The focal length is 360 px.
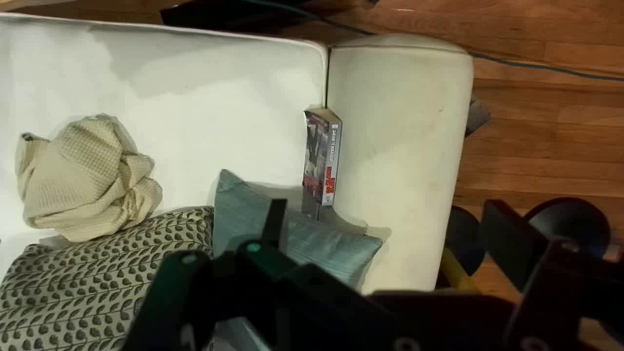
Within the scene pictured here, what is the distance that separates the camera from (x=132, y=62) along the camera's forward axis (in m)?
0.700

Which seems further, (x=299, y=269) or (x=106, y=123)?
(x=106, y=123)

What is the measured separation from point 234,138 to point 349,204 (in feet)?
0.930

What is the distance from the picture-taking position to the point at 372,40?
62.9 cm

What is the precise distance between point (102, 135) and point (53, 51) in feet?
0.601

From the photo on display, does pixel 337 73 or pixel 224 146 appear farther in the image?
pixel 224 146

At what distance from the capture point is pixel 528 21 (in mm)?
1119

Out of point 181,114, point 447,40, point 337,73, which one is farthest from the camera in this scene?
point 447,40

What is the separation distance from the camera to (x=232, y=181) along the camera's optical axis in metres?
0.767

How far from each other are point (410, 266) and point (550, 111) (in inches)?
36.33

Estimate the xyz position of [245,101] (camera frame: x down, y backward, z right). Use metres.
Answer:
(-0.154, -0.726, -0.138)

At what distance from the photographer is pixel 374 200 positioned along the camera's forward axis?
0.617 meters

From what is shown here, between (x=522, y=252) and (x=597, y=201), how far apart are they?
5.014 ft

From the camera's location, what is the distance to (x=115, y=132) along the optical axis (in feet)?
2.378

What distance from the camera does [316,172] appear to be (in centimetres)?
73.3

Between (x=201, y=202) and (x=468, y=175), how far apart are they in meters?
0.942

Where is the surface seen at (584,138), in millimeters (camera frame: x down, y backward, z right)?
(-134, -1238, 935)

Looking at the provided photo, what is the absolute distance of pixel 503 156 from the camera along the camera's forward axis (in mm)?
1261

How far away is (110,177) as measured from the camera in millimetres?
713

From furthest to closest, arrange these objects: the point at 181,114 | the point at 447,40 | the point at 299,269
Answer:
1. the point at 447,40
2. the point at 181,114
3. the point at 299,269

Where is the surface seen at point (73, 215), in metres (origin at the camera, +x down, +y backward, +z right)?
(0.076, -0.711, -0.477)

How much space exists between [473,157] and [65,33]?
1204 mm

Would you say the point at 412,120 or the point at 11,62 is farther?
the point at 11,62
